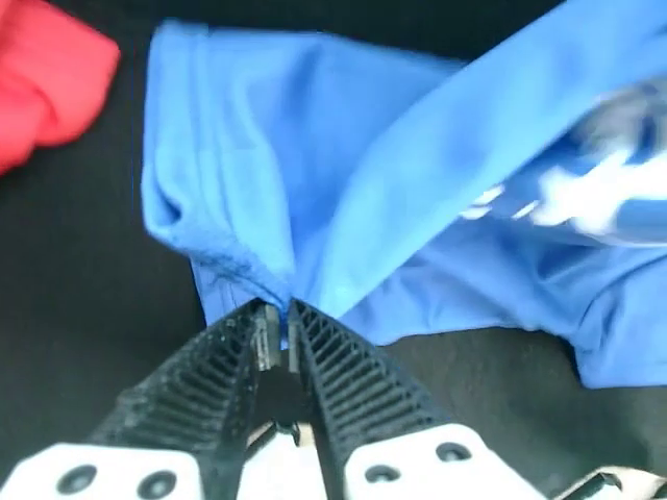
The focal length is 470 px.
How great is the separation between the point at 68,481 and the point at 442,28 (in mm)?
248

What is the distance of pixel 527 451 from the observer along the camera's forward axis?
10.11 inches

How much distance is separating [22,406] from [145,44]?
23.3 cm

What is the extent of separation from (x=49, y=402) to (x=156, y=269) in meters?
0.112

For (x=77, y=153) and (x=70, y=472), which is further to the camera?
(x=77, y=153)

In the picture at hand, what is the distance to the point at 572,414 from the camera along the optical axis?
25.4cm

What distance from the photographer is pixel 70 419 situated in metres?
0.290

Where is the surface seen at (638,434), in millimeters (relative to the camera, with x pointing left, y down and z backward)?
(-161, 96, -248)

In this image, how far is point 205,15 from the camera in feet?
0.842

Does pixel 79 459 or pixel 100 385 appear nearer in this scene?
pixel 79 459

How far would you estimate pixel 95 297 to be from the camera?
28.2cm

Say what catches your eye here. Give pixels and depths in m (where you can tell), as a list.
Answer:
- blue shirt [344, 198]
- red garment [48, 77]: 0.256 m

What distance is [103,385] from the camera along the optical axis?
0.934 feet

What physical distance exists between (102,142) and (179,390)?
22.5cm

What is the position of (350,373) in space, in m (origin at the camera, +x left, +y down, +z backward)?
(-0.004, 0.025, -0.098)

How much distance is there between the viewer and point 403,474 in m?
0.073

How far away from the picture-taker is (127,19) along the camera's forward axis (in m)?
0.262
